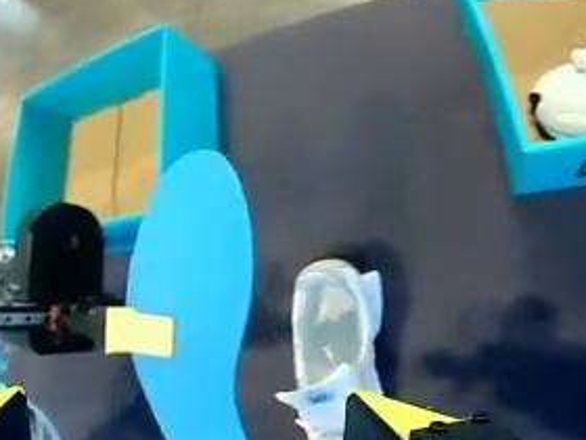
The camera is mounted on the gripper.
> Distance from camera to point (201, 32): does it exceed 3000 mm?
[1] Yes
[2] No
2
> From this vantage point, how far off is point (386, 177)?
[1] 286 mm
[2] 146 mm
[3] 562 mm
3
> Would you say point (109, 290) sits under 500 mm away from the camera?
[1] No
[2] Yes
1
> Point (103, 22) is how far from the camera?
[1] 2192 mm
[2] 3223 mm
1
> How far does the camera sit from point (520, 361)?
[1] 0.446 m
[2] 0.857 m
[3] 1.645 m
1
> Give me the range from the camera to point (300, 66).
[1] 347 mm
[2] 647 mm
2
